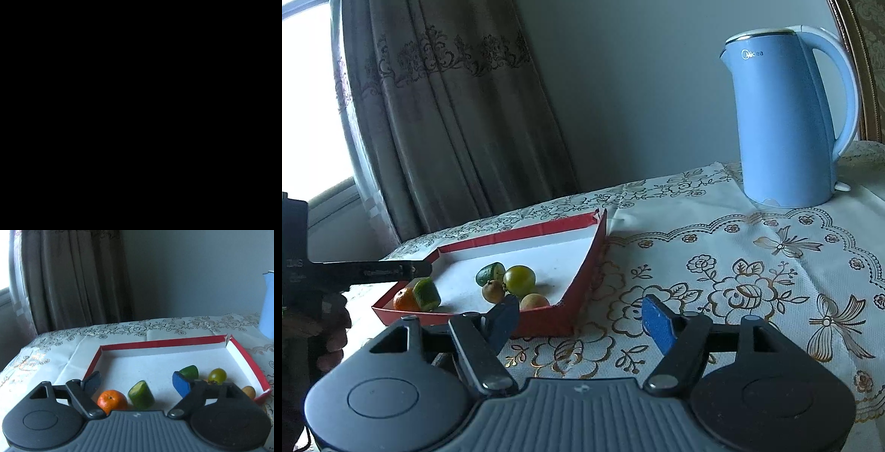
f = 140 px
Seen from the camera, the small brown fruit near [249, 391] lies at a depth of 15 cm.
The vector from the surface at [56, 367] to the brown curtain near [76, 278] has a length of 58 cm.
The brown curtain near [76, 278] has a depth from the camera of 67 cm.
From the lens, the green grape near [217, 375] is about 20 cm away.
